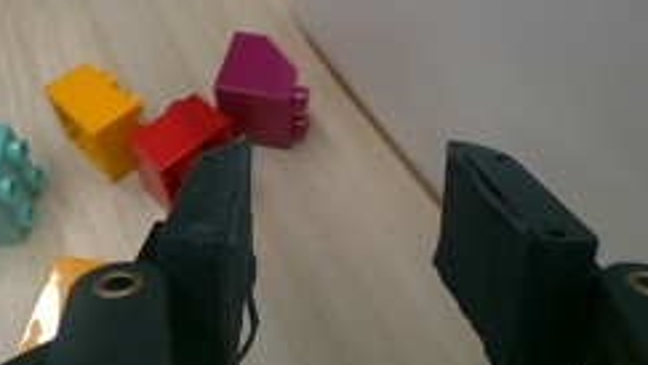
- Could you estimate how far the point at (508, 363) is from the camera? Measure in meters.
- I'd estimate 0.079m.
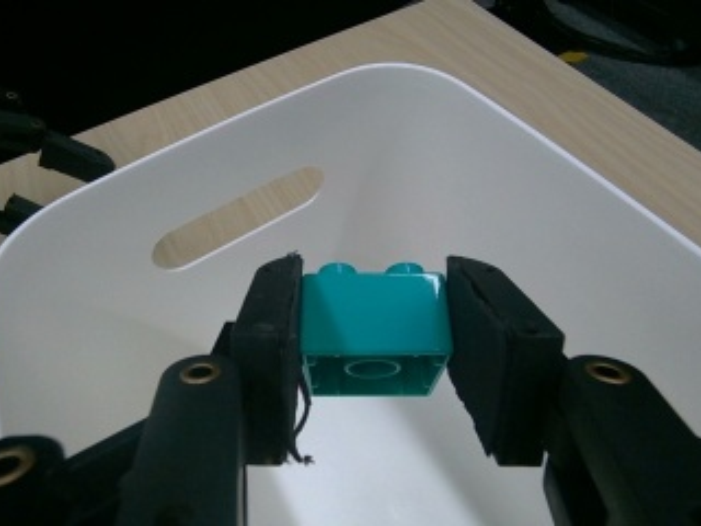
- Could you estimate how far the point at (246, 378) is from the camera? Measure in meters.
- I'd estimate 0.073m.
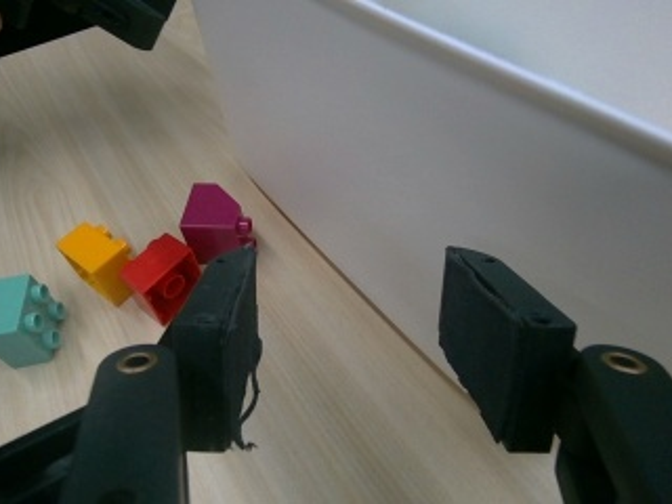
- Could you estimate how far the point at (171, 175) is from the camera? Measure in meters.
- I'd estimate 0.292m.
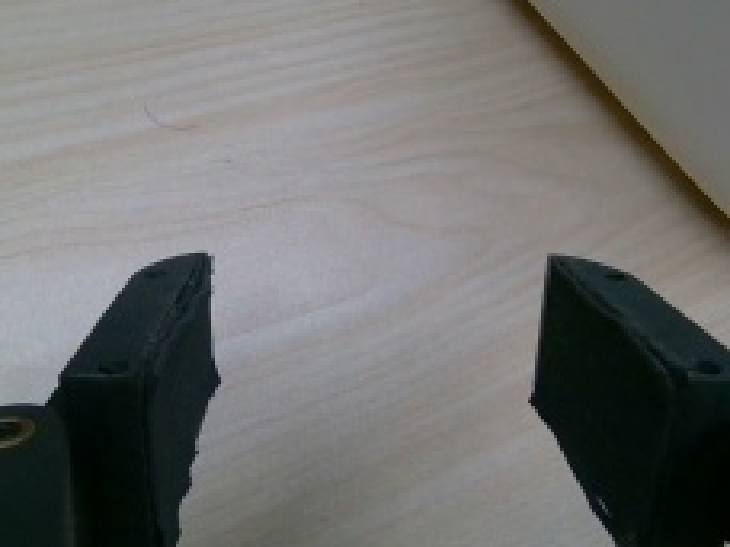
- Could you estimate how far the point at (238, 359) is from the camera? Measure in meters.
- I'd estimate 0.141m.
